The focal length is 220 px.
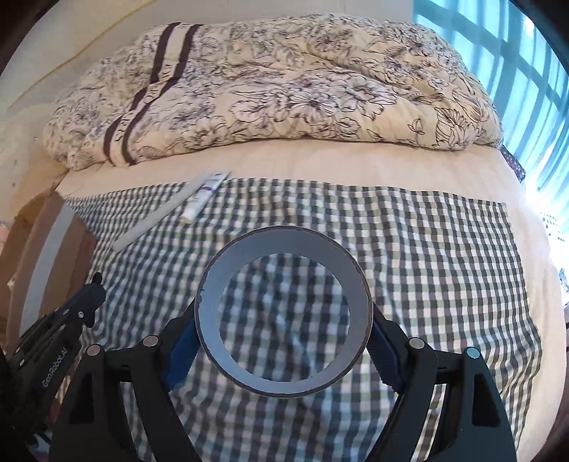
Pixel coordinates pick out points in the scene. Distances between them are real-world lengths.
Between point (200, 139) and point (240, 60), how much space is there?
13.26 inches

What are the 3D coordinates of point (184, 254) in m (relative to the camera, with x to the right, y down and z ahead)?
(-0.134, 0.021, 0.273)

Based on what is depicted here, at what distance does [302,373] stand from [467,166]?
461mm

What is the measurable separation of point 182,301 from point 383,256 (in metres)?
0.243

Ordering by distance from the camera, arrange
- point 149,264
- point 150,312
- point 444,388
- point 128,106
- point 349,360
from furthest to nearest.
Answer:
point 128,106 > point 149,264 > point 150,312 > point 444,388 > point 349,360

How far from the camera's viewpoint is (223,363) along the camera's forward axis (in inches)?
3.26

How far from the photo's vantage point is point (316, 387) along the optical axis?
75 millimetres

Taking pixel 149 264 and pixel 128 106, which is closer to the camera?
pixel 149 264

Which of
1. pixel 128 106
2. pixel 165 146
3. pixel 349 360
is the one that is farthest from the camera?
pixel 128 106

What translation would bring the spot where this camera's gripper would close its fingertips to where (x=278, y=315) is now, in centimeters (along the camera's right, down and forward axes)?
(-0.8, 4.2, 8.8)

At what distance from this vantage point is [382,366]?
2.97 inches

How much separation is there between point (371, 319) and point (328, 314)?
12.4 centimetres

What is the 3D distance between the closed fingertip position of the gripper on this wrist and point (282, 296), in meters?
0.103

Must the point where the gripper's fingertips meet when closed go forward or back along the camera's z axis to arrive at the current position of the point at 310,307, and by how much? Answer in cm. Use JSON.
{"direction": "forward", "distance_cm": 8.6}

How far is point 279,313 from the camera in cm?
21.9

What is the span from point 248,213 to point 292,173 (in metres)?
0.099

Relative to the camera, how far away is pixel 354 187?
0.944ft

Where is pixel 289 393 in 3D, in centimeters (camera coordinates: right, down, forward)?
(0.2, 6.4, 7.4)

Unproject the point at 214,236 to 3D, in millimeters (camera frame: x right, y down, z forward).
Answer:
(-92, -3, 279)

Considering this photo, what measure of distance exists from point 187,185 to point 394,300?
34.9cm

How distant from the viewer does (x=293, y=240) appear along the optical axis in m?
0.107

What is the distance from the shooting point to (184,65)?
0.505 m

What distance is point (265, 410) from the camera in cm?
16.2

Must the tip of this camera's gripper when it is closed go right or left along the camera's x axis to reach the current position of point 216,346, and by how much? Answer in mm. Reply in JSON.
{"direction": "left", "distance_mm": 32}

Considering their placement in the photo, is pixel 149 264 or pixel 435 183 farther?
pixel 435 183

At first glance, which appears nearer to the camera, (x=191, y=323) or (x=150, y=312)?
(x=191, y=323)

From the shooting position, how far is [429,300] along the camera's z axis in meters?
0.201
